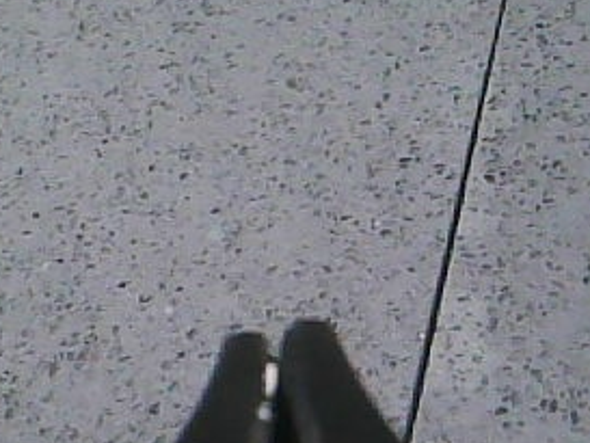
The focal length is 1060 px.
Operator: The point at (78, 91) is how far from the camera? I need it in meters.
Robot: 0.331
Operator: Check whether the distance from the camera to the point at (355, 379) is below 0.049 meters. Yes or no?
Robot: No.
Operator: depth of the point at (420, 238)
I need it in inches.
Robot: 11.1
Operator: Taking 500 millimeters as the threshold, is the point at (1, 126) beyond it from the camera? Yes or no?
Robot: No.
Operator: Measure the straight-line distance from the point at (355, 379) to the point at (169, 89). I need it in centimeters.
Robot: 23.5
